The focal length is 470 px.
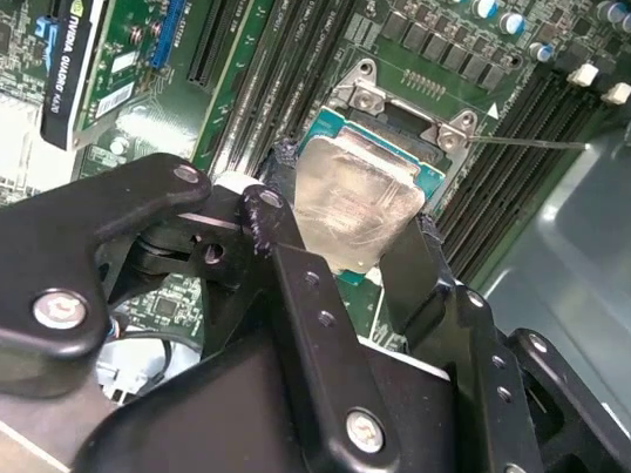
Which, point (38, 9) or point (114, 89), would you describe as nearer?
point (114, 89)

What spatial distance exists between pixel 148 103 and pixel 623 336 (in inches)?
8.89

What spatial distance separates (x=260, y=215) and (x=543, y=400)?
0.075 m

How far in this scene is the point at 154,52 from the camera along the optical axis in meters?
0.195

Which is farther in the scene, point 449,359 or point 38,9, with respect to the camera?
point 38,9

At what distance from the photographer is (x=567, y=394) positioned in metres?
0.099

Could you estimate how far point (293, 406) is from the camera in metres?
0.066

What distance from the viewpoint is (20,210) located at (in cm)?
7.1

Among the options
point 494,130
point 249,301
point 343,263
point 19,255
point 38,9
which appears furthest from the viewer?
point 494,130

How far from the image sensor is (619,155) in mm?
218

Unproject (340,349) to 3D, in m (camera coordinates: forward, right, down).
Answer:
(0.074, 0.004, 0.018)

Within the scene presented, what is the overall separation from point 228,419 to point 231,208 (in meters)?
0.058

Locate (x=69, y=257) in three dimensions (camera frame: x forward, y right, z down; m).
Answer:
(0.067, -0.036, 0.003)

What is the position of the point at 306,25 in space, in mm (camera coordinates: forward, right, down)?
(201, -4, -92)

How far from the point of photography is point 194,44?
20.5cm

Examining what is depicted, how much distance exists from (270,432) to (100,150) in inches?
8.05

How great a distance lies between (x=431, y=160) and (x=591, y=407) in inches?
5.99

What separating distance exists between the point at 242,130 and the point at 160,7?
6.4 cm

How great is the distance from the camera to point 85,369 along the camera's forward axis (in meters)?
0.060

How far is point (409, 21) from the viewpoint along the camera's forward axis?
0.202 m

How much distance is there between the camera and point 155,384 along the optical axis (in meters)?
0.308

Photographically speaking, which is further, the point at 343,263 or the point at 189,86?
the point at 189,86

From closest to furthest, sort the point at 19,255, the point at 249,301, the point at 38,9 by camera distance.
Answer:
the point at 19,255 < the point at 249,301 < the point at 38,9
